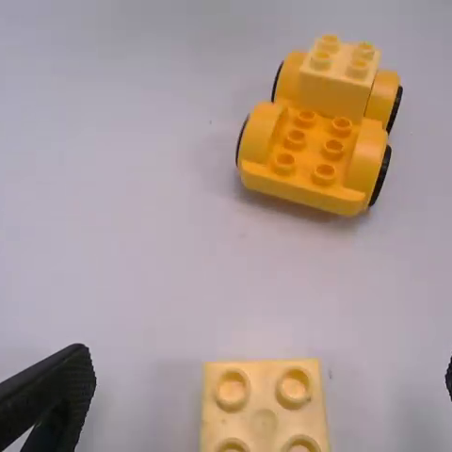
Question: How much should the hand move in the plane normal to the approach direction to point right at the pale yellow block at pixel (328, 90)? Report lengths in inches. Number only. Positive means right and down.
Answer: 1.0, -2.2

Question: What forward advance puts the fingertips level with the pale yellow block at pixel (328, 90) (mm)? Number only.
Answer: 107

